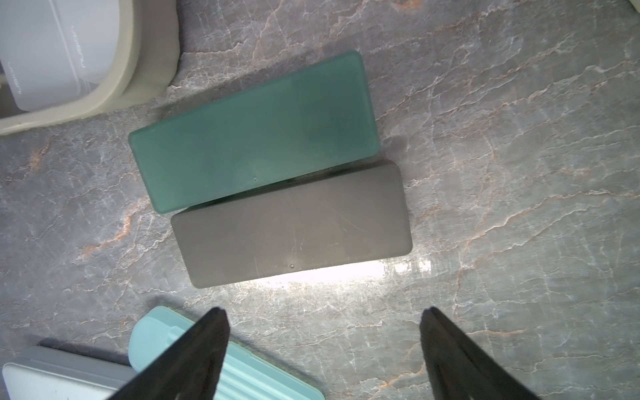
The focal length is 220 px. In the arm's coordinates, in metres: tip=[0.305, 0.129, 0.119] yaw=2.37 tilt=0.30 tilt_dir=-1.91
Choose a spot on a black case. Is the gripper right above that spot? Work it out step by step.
Black case: pixel (291, 222)
Spot straight below the gripper: (335, 245)
Offset right in the image ≈ -0.034 m
Offset up in the image ≈ 0.017 m
Image right, in the arm's axes = (cos(yaw), sin(yaw)) = (cos(2.37), sin(2.37)) = (-0.717, 0.697)
Image up, in the arm's axes = (-sin(yaw), cos(yaw)) = (-0.697, -0.717)
Move = offset right * image right + offset up * image up = -0.034 * (-0.717, 0.697) + 0.017 * (-0.697, -0.717) = (0.013, -0.036) m
New position = tip + move = (0.305, 0.129) + (0.013, -0.036) = (0.318, 0.093) m
Length of the move = sqrt(0.013^2 + (-0.036)^2) = 0.038 m
Lined up (within 0.02 m)? 0.038 >= 0.02, so no
